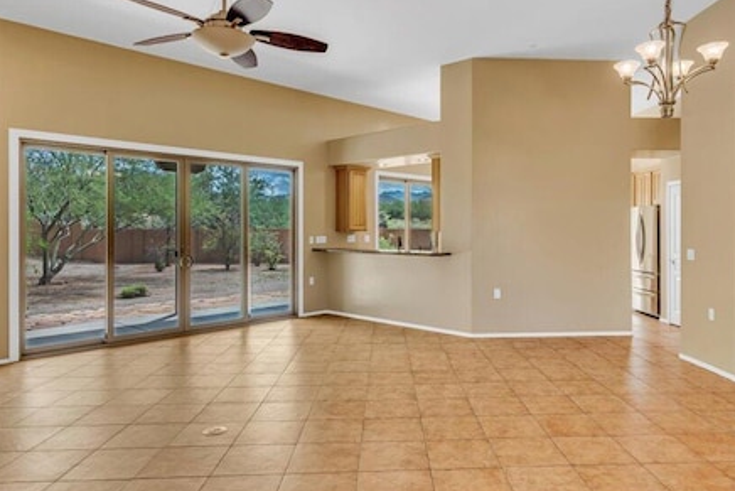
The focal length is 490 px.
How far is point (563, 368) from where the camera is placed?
464cm

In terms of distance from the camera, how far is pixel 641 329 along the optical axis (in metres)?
6.30

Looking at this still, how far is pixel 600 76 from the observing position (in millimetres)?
5841

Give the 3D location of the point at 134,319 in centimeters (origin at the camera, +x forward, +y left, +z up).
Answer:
(637, 284, -91)

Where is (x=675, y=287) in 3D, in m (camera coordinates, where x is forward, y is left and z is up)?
(6.60, -4.45, -0.61)

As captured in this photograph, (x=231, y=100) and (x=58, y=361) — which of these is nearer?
(x=58, y=361)

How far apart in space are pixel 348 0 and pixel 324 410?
3719 millimetres

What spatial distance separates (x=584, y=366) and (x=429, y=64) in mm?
4226

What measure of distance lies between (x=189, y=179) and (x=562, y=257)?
4.94 m

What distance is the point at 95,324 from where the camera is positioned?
20.1 ft

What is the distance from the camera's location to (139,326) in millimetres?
6408

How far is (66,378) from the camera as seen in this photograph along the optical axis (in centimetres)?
488

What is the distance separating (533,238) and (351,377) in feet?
9.59

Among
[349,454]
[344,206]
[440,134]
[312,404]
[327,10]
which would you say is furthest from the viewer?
[344,206]

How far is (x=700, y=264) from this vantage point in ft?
14.9

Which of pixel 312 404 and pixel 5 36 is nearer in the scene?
pixel 312 404

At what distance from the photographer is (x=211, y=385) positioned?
4.53 metres

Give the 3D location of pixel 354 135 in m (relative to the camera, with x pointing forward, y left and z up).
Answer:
(7.97, 0.17, 1.80)

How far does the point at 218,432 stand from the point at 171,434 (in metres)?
0.31

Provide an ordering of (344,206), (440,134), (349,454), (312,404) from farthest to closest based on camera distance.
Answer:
(344,206)
(440,134)
(312,404)
(349,454)

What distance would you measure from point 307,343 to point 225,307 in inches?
66.9

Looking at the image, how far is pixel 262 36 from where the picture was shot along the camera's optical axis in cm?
381

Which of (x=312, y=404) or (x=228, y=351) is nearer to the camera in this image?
(x=312, y=404)
